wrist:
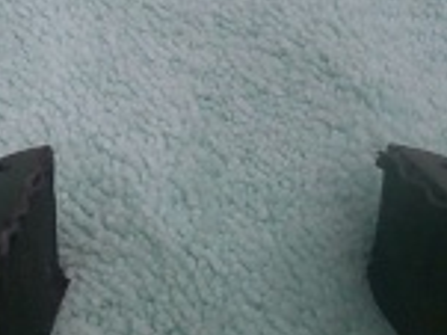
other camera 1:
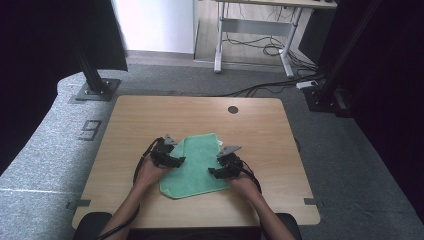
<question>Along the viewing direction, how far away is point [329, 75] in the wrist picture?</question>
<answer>11.5 centimeters.</answer>
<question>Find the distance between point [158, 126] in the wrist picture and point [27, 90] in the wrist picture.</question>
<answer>2.5 centimeters.</answer>
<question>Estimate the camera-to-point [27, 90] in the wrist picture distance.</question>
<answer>11.3 centimeters.</answer>
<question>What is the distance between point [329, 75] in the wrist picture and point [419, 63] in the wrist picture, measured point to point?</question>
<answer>1.6 centimeters.</answer>
